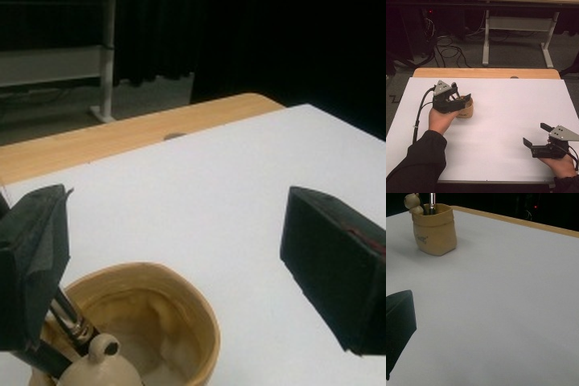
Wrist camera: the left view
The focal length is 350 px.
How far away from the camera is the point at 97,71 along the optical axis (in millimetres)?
1729

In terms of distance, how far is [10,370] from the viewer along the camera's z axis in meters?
0.19

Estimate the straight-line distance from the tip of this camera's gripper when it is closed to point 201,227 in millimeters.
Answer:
203

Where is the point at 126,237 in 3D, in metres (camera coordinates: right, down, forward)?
(-0.056, 0.037, 0.285)

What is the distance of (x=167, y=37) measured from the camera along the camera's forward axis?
2245mm

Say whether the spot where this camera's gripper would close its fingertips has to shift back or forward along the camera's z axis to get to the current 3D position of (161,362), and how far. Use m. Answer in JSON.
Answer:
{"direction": "forward", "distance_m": 0.077}

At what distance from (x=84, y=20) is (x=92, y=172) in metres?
1.49

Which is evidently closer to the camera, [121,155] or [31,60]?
[121,155]

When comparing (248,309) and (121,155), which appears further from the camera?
(121,155)

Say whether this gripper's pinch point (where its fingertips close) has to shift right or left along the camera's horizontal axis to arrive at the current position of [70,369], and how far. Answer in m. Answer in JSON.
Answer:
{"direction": "left", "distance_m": 0.031}

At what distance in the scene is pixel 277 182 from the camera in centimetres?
39.7

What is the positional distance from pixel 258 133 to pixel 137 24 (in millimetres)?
1865

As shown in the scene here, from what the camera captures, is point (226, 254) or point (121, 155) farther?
point (121, 155)

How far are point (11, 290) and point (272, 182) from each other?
353 mm

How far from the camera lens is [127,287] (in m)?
0.17

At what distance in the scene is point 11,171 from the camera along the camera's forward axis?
13.76 inches

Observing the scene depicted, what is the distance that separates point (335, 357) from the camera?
24.3 centimetres

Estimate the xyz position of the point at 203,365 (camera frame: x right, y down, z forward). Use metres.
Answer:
(0.004, 0.069, 0.141)

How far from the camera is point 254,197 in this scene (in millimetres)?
369

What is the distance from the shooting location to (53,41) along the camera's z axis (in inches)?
59.51

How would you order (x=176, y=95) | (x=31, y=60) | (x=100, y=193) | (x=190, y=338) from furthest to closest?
(x=176, y=95), (x=31, y=60), (x=100, y=193), (x=190, y=338)

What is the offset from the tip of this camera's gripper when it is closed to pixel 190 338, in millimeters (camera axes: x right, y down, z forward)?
(6, 62, 54)

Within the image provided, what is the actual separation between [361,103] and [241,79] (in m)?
0.57

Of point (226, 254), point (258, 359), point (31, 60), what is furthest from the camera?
point (31, 60)

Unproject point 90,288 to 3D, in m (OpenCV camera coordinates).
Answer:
(-0.047, 0.045, 0.157)

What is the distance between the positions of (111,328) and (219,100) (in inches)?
18.78

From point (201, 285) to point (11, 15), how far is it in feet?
5.05
